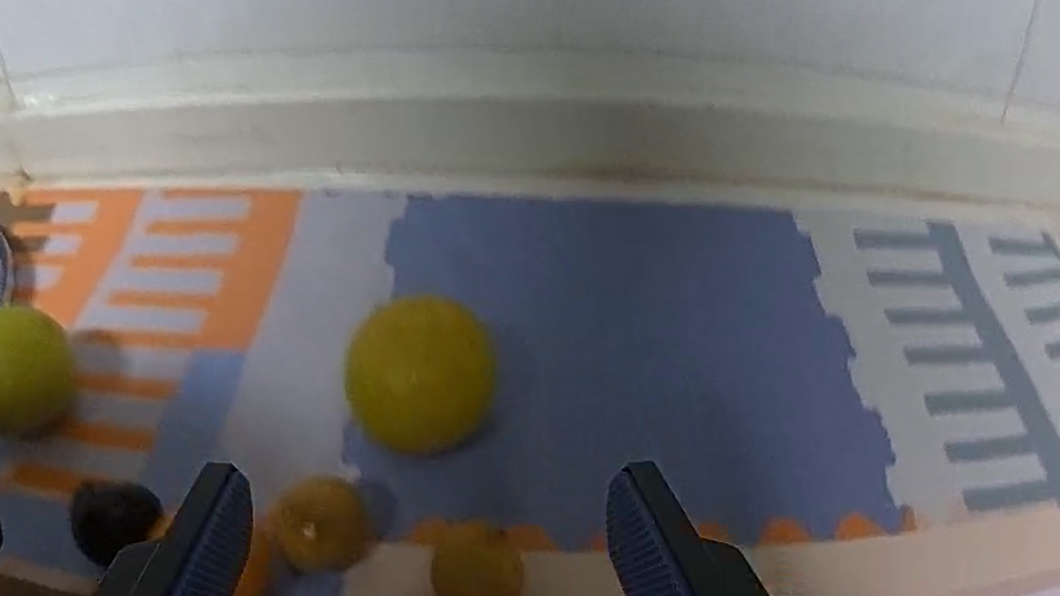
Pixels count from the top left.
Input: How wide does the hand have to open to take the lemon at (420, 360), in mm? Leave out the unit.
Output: 46
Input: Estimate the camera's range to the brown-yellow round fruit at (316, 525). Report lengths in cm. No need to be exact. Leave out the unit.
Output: 19
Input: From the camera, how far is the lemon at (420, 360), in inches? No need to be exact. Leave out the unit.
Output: 8
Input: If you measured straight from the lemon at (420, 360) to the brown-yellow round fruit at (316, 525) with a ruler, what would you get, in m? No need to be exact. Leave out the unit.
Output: 0.06
